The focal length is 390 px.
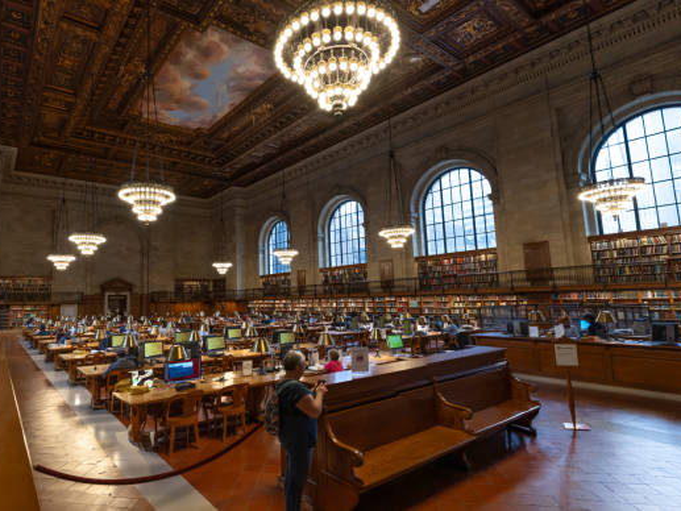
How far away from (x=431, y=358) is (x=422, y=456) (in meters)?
1.21

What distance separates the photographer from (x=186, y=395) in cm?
416

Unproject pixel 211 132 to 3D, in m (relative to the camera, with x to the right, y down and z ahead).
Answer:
(-5.70, -5.42, 16.75)

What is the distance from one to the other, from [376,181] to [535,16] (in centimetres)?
839

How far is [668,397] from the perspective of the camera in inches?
234

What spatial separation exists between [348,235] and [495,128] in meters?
8.41

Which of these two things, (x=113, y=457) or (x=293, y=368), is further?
(x=113, y=457)

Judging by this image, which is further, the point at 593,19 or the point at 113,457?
the point at 593,19

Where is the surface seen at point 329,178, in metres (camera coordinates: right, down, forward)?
(-0.57, -3.97, 19.94)

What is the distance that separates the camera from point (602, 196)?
9.07m

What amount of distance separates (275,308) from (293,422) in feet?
64.1

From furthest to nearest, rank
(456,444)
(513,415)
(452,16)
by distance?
1. (452,16)
2. (513,415)
3. (456,444)

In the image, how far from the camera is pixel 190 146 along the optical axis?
1791cm

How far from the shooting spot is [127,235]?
23.6 metres

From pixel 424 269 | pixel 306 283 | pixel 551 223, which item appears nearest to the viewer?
pixel 551 223

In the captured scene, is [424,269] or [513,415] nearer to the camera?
[513,415]

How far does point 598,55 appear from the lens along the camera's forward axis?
450 inches

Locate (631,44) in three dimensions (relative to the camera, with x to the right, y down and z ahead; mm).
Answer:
(7856, -5723, 10911)

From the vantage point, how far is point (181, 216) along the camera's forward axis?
25.9 meters

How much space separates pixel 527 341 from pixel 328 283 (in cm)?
1221

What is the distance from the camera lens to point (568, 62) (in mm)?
11956

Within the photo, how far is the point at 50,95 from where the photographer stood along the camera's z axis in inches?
504

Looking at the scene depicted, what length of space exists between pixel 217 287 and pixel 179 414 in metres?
21.5
